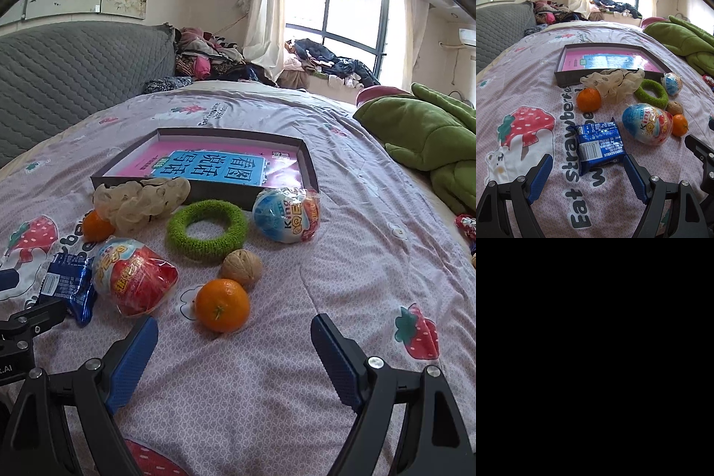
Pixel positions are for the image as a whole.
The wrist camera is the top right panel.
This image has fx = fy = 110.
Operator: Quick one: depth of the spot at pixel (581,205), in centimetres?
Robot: Somewhere near 10.1 centimetres.
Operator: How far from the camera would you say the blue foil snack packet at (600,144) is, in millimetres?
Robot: It's about 132 millimetres away.
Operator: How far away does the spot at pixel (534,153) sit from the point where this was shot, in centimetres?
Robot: Around 13.6 centimetres.
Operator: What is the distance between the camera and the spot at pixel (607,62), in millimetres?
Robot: Looks like 295 millimetres.
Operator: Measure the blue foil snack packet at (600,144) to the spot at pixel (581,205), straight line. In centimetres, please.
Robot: About 7.8 centimetres, straight-line.
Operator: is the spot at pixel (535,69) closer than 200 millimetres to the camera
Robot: no
